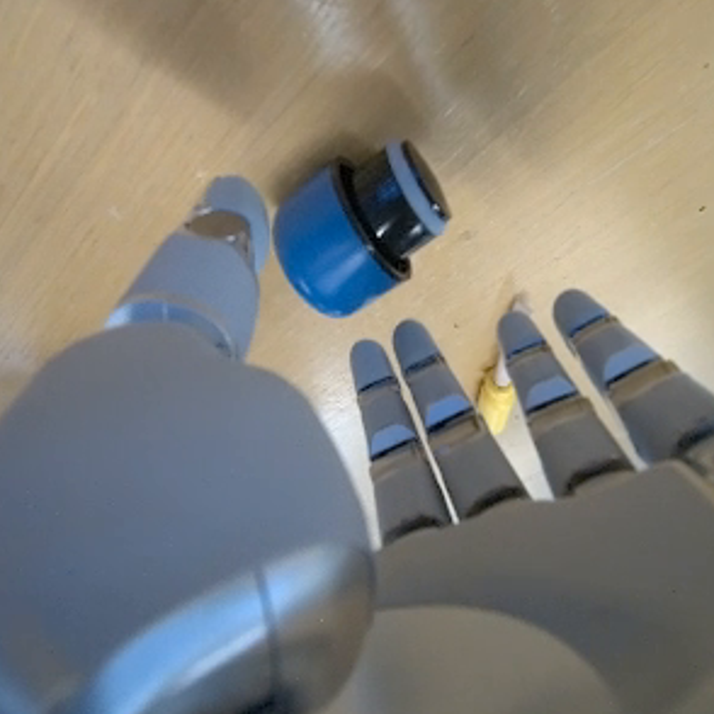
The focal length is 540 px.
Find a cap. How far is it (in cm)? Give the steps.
Position in the image: (358, 224)
Opposite edges: (284, 275), (433, 179)
Apparent size = √((433 − 284)² + (275 − 179)²) = 177 px
Real size ≈ 5.6 cm
Distance from the camera = focal length × real size ÷ apparent size = 540 × 5.6 ÷ 177 = 17.1 cm
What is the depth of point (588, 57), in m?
0.183
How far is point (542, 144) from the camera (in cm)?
21.1
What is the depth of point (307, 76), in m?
0.158
